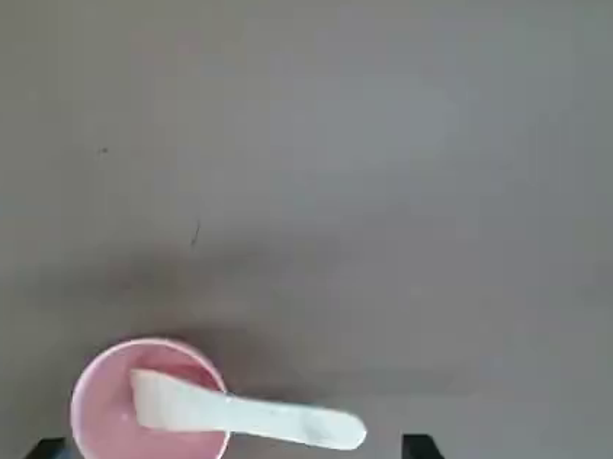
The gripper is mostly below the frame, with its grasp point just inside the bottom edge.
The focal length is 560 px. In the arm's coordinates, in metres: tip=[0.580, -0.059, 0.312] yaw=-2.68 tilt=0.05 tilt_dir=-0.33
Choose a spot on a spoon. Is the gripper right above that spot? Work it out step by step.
Spoon: pixel (172, 403)
Where the gripper would land: (276, 278)
Offset right in the picture ≈ -0.083 m
Offset up in the picture ≈ -0.094 m
Picture right, in the arm's axes = (cos(yaw), sin(yaw)) = (cos(-2.68), sin(-2.68)) = (-0.895, -0.445)
Picture up, in the arm's axes = (-sin(yaw), cos(yaw)) = (0.445, -0.895)
Move = offset right × picture right + offset up × picture up = -0.083 × (-0.895, -0.445) + (-0.094) × (0.445, -0.895) = (0.032, 0.121) m
Target = tip + move = (0.580, -0.059) + (0.032, 0.121) = (0.612, 0.062) m
Distance to move = √(0.032² + 0.121²) = 0.125 m
Lined up (within 0.02 m)? 0.125 ≥ 0.02, so no
